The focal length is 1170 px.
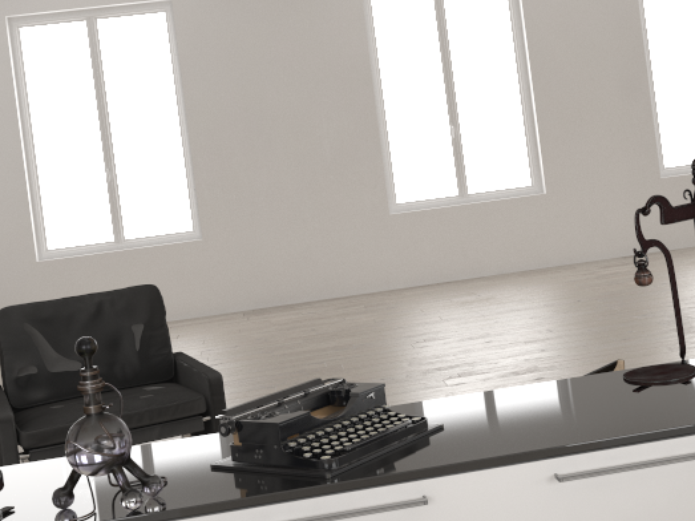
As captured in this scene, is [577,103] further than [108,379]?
Yes

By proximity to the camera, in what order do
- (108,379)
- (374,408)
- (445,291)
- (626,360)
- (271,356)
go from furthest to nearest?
(445,291) → (271,356) → (626,360) → (108,379) → (374,408)

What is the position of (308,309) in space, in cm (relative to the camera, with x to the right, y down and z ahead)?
(-39, 49, 1226)

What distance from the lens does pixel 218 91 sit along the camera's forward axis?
41.7ft

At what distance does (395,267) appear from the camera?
1300 cm

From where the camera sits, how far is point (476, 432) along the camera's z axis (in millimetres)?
2370

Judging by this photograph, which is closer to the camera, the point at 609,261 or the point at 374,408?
the point at 374,408

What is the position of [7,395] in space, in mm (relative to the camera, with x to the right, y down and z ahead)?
(-1611, 632, 5766)

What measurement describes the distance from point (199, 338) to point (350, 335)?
1.80m

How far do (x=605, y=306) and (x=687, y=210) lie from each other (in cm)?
749

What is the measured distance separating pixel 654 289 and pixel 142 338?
18.7ft

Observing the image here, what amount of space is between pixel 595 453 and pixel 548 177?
11093 mm

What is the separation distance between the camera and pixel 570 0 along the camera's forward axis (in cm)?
1293

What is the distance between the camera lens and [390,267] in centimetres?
1300

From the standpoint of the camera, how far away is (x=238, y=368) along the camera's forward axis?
910 cm

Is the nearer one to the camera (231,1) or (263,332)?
(263,332)

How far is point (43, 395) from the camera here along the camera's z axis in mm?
5799

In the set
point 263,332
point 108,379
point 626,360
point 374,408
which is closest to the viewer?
point 374,408

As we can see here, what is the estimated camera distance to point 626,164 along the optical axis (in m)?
13.1

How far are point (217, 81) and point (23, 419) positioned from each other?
7.76 metres

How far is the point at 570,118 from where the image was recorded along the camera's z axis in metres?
13.0

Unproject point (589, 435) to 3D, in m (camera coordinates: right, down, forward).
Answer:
(0.46, 0.33, 2.22)

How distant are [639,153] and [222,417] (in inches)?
450
